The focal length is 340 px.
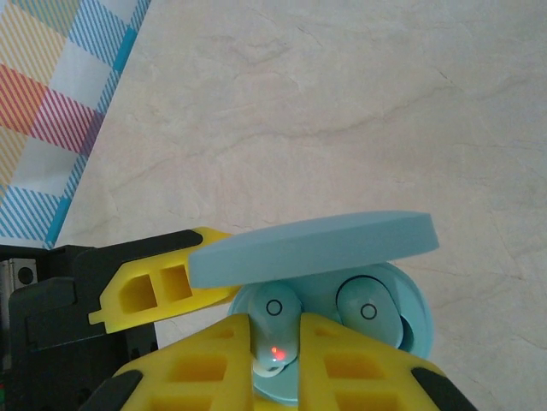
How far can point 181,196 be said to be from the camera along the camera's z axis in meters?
0.463

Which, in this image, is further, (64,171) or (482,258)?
(64,171)

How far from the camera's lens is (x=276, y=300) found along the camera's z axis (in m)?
0.088

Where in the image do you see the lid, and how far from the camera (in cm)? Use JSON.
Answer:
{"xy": [316, 248], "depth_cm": 6.4}

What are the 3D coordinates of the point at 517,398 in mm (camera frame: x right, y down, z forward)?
(191, 148, 258)

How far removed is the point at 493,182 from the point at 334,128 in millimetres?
163

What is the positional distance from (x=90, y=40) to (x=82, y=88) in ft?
0.276

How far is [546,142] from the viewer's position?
0.924ft

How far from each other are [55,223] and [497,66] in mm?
710

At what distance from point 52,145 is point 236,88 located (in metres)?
0.363

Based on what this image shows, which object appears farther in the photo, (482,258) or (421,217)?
(482,258)

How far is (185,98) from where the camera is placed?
19.65 inches

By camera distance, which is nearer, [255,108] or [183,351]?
[183,351]

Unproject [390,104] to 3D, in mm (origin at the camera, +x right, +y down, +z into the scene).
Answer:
(127, -107, 352)

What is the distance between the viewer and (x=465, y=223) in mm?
297

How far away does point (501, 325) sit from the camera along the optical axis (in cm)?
27.1

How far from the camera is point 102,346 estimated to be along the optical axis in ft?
0.400

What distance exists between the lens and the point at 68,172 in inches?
24.45

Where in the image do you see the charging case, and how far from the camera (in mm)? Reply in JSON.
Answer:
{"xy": [416, 319], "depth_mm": 90}
